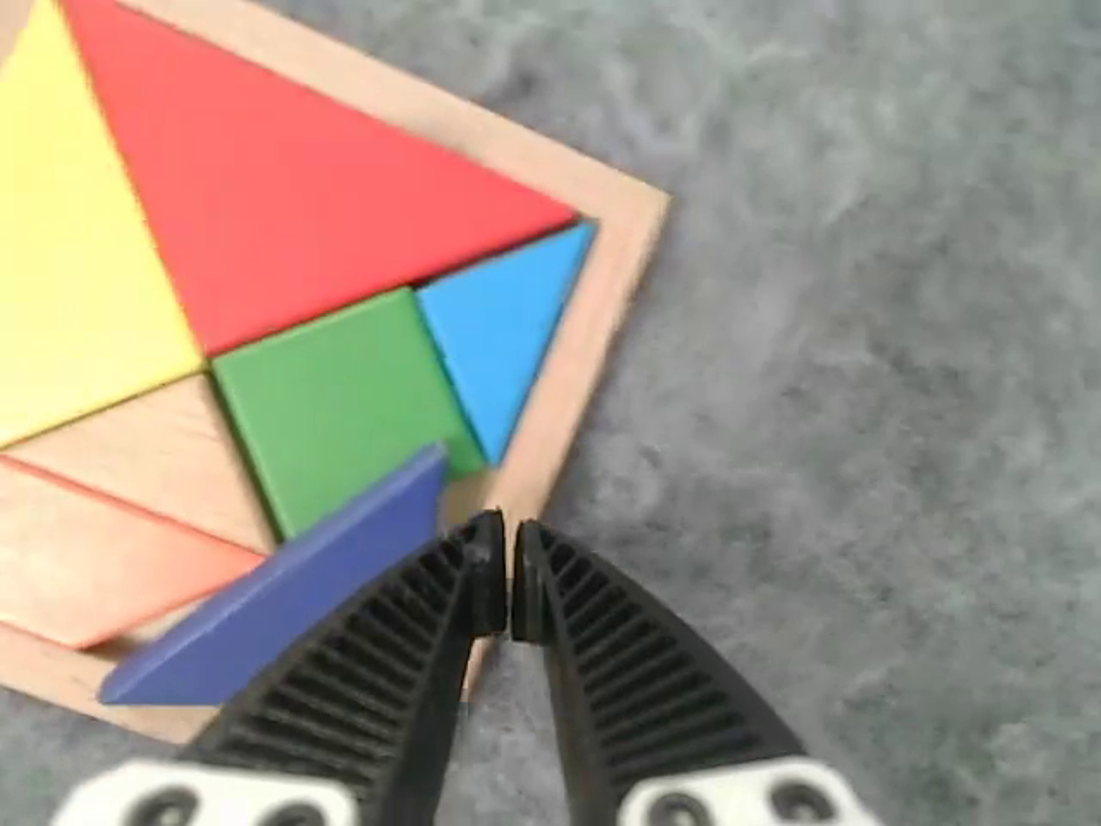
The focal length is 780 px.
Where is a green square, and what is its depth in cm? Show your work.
Position in the image: (343, 405)
Edges: (246, 450), (444, 376)
Apparent span = sqrt((444 - 246)**2 + (450 - 376)**2) = 211 px
Physical span ~ 3.6 cm
Distance from the camera = focal length * physical span / apparent span = 780 * 3.6 / 211 = 13.3 cm
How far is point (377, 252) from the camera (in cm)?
13.8
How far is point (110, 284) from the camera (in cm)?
13.1
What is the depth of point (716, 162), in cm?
15.7
